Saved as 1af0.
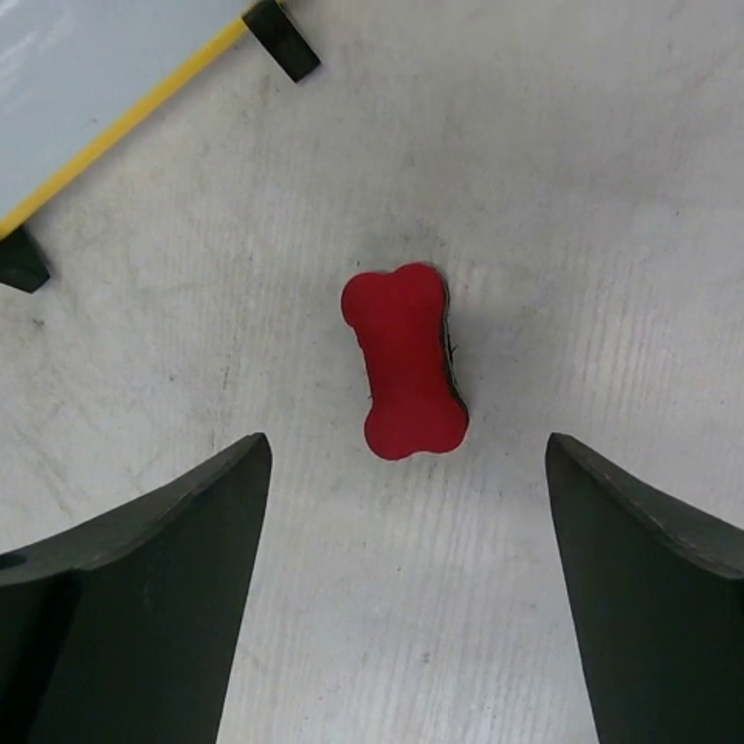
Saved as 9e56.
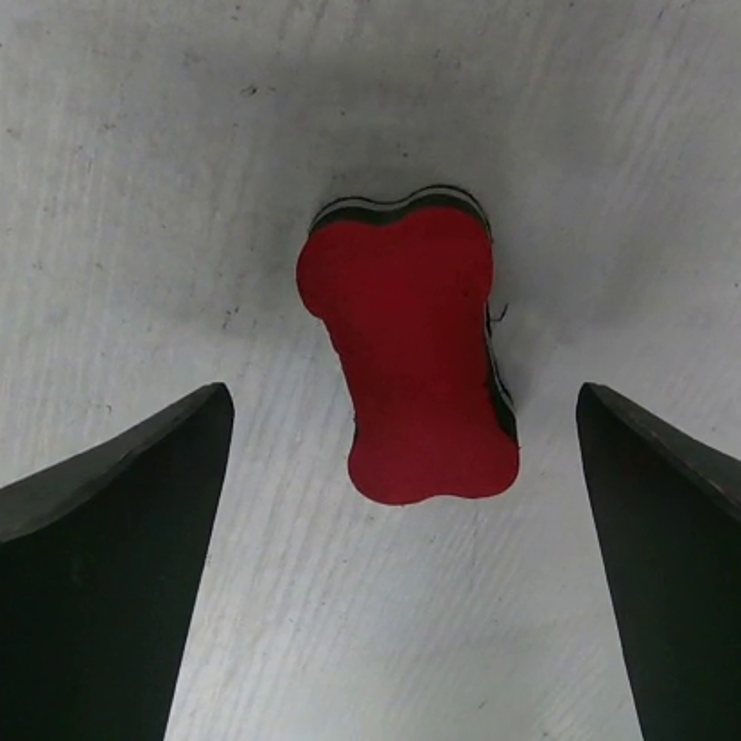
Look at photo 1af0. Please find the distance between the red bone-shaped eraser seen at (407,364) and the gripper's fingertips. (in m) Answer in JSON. {"estimate_m": 0.075}
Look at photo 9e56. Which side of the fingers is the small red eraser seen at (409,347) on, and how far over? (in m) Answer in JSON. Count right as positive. {"right_m": 0.002}
